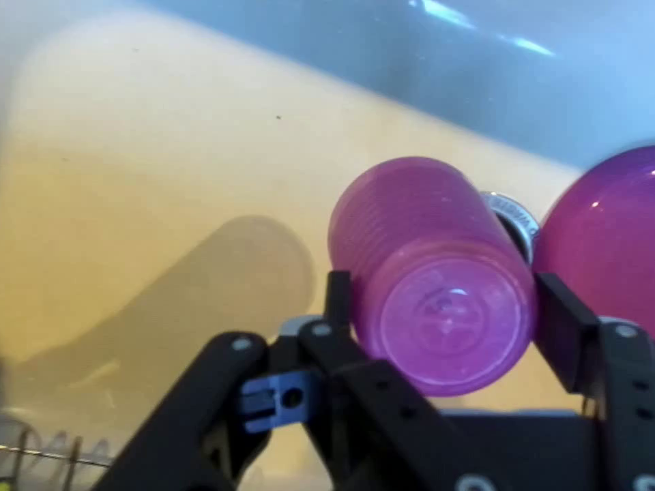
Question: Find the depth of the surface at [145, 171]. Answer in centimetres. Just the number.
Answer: 30.4

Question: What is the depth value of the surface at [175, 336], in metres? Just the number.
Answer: 0.329

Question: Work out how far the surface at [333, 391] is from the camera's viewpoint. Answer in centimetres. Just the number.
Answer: 10.0

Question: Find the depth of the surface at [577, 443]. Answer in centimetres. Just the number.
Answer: 8.7

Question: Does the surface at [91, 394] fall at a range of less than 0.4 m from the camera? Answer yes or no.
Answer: yes

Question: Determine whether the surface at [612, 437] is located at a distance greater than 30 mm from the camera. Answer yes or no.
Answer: yes

